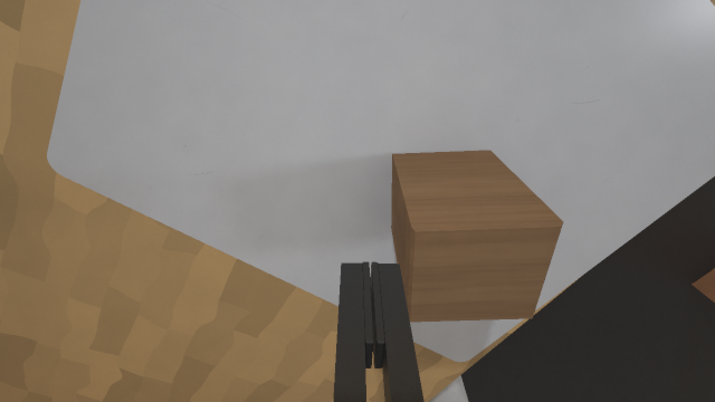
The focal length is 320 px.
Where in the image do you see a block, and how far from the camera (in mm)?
(468,237), 138 mm

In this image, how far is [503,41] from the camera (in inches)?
7.11

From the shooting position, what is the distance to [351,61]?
0.609 feet

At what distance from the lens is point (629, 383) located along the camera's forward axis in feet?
5.11

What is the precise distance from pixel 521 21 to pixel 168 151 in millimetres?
225

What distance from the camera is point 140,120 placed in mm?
202

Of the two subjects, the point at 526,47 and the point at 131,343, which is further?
the point at 131,343

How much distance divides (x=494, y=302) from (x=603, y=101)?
0.470 ft

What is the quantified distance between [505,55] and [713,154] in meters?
0.16

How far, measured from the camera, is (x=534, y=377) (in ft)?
5.03

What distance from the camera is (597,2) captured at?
0.17 meters

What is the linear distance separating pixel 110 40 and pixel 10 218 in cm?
16.5

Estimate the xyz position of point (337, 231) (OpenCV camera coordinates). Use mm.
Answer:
(-15, 23, 243)

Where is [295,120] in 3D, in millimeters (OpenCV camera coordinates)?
(-39, -50, 202)

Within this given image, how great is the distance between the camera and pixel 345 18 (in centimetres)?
17.5

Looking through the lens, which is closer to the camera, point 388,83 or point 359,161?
point 388,83

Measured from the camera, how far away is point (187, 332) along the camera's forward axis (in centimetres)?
29.8
